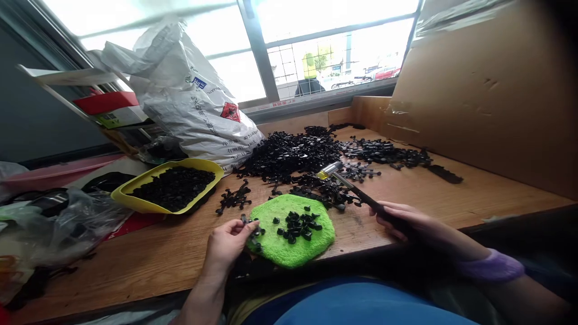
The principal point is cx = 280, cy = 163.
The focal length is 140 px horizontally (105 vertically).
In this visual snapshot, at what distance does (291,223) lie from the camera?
0.30 metres

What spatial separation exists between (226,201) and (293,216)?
0.758 feet

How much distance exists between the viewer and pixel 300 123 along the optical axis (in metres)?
0.86

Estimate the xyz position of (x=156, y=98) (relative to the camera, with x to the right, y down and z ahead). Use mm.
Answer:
(-431, -300, 494)

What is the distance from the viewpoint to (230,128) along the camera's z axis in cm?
53.3

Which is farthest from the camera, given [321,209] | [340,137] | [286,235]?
[340,137]

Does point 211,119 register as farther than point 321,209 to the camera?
Yes

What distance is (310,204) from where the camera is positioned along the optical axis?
0.35 meters

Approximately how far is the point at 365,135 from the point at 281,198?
592 mm

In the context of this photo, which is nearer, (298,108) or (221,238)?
(221,238)

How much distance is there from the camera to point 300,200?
36.5cm

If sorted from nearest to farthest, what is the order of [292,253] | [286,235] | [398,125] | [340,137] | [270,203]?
[292,253] < [286,235] < [270,203] < [398,125] < [340,137]

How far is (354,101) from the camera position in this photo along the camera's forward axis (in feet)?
2.68

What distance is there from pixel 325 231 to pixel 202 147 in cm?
51.7

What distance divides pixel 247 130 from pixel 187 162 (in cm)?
29.3

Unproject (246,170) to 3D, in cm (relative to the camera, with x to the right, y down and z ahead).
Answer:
(-13.8, 3.9, 58.5)

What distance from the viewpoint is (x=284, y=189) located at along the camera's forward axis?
461 millimetres

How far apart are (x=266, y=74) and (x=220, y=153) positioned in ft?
1.88

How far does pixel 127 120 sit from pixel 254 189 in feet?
1.97

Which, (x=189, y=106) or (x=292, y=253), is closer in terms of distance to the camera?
(x=292, y=253)

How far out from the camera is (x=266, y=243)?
0.923 feet

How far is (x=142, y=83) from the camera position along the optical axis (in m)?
0.47

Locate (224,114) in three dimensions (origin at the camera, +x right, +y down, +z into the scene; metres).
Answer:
(-0.209, -0.244, 0.532)
